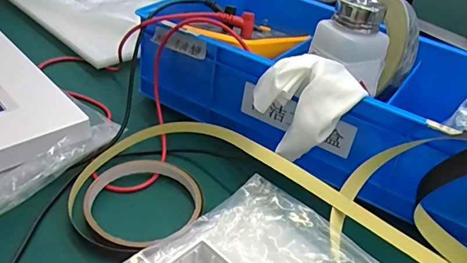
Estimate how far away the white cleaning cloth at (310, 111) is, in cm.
32.3
